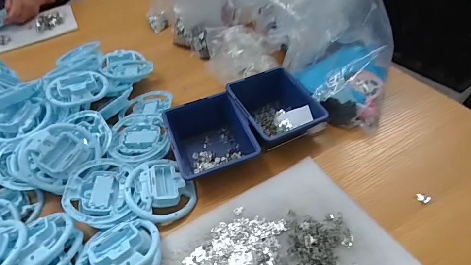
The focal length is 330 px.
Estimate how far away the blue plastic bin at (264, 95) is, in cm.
56.5
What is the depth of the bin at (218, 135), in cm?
53.6
